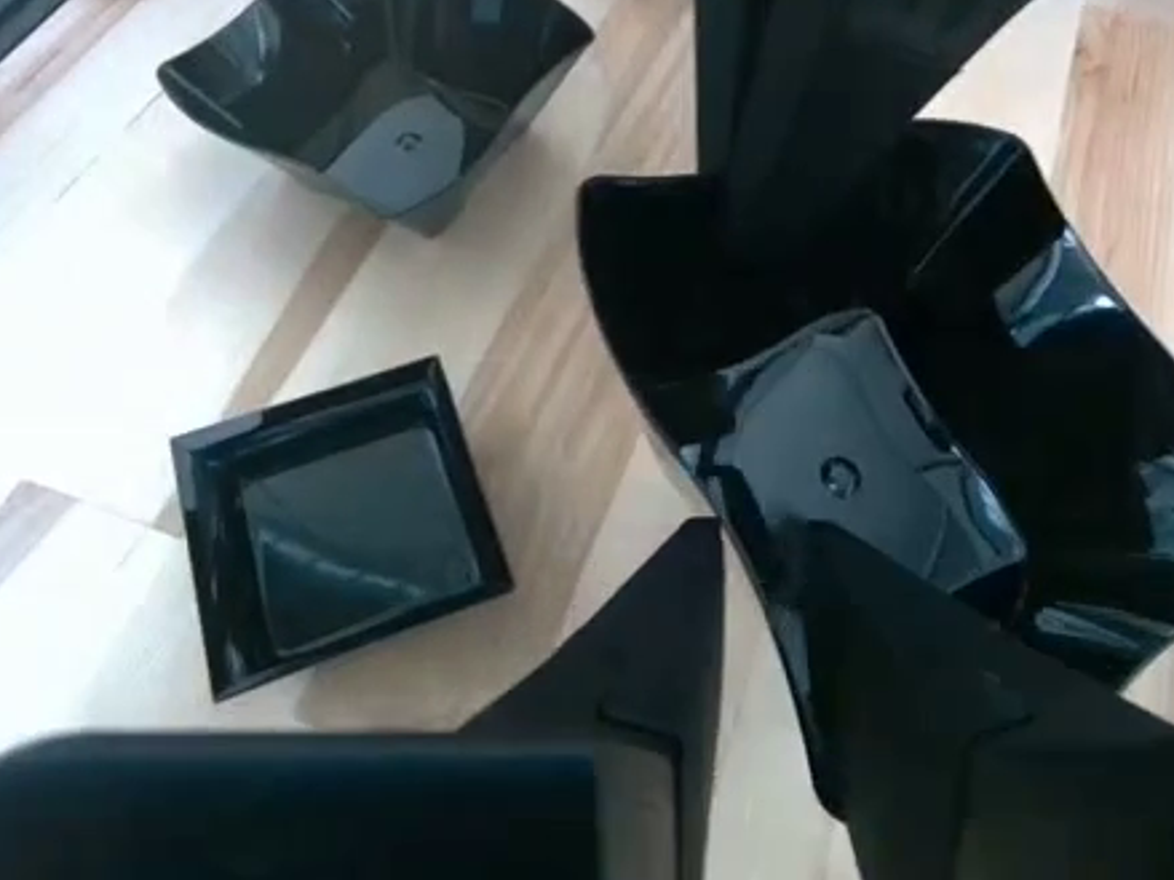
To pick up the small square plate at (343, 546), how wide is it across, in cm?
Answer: 6.2
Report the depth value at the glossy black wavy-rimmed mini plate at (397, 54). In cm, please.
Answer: 25.9
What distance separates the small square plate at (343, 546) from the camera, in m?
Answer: 0.195
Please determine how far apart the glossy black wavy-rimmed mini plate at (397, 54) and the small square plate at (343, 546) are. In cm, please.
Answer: 15.1
